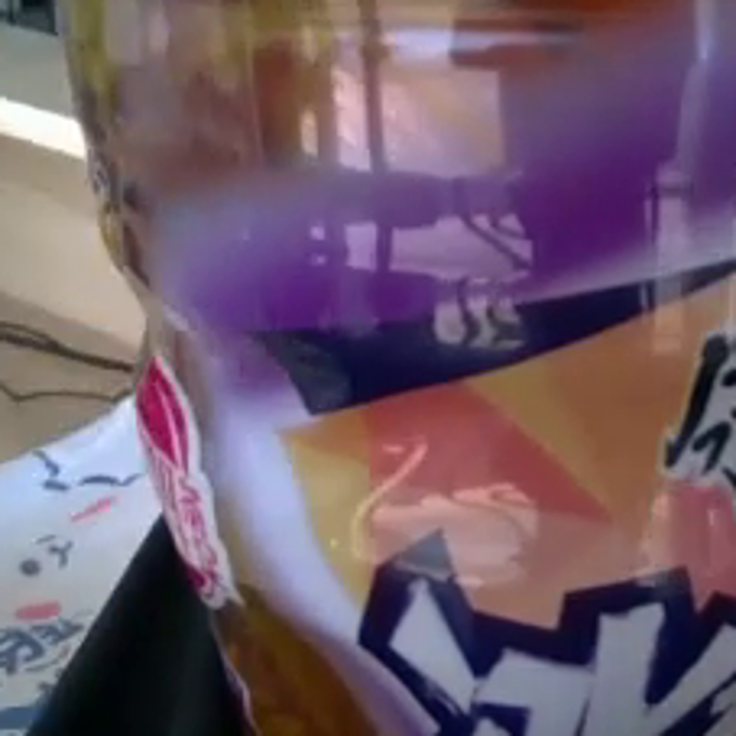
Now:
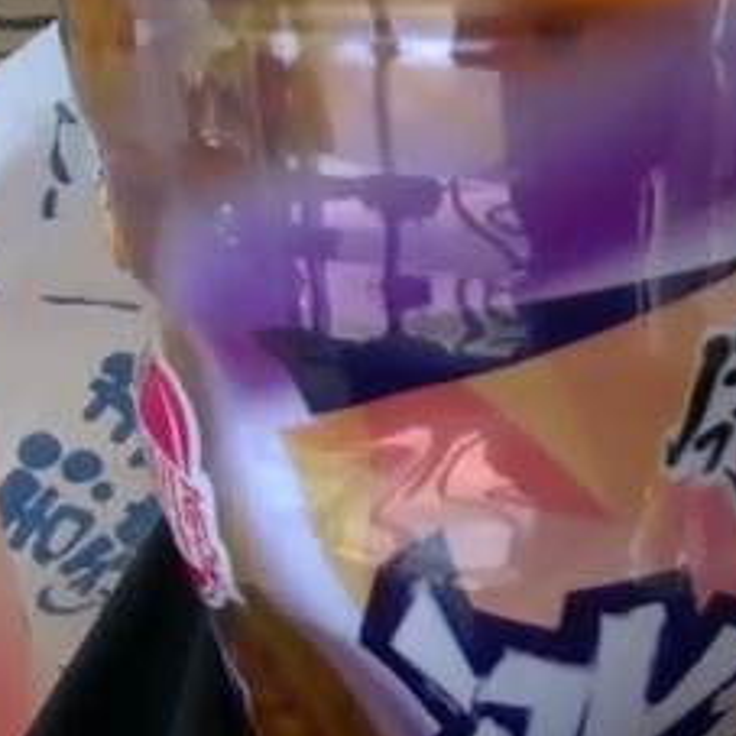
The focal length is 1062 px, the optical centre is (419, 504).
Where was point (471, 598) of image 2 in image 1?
moved
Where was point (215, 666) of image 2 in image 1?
on the gripper
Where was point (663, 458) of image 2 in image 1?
on the gripper
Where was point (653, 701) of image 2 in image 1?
on the gripper
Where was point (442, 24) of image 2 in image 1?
moved
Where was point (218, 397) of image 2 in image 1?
on the gripper
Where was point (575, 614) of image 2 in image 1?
on the gripper
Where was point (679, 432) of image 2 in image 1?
on the gripper
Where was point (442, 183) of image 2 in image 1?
moved
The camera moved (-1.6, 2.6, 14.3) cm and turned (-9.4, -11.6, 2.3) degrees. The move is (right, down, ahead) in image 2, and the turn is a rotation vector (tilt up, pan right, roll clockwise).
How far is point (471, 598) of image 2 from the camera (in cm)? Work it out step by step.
Same point in image 1: it moved, so can't triangulate
Depth by eye ≈ 6.5 cm
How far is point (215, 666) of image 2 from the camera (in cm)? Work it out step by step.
Same point in image 1: it moves with the camera, so can't triangulate
Depth by eye ≈ 9.0 cm
